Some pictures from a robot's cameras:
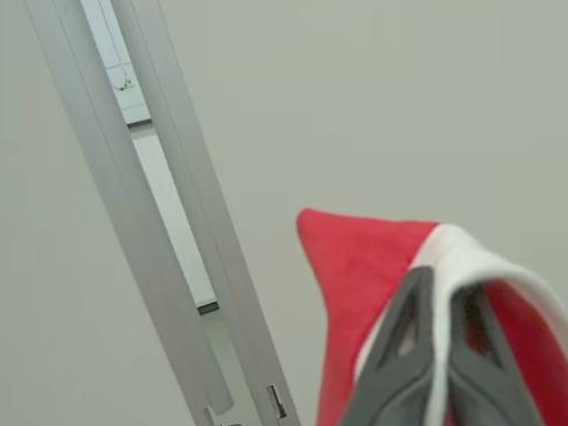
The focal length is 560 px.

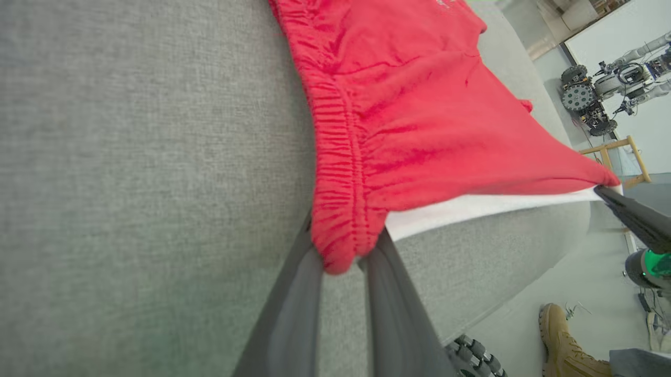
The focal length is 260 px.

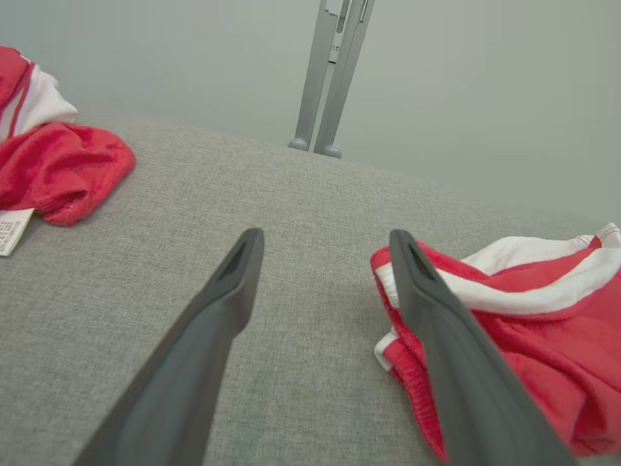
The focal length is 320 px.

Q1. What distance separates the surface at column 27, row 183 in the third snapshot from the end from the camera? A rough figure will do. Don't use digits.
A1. forty-eight centimetres

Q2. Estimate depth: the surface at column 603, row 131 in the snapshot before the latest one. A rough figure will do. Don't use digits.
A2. two hundred twenty-three centimetres

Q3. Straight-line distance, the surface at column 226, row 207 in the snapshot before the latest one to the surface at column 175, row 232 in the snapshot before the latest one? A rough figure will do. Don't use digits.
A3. two centimetres

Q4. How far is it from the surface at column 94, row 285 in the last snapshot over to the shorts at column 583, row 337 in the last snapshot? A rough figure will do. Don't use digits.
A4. twenty-nine centimetres

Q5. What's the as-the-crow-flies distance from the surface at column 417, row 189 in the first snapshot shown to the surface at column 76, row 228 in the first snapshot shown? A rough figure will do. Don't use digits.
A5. twenty-nine centimetres

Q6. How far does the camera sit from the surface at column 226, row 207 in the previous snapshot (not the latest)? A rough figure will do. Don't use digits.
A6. ten centimetres

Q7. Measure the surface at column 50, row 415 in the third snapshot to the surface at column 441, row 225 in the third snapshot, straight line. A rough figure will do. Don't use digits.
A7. twenty-nine centimetres

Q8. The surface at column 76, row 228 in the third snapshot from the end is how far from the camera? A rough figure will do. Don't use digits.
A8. forty-nine centimetres

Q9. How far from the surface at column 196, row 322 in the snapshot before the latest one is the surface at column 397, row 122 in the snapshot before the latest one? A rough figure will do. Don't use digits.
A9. thirteen centimetres

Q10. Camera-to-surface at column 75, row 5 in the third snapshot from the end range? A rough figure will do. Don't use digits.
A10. forty-eight centimetres

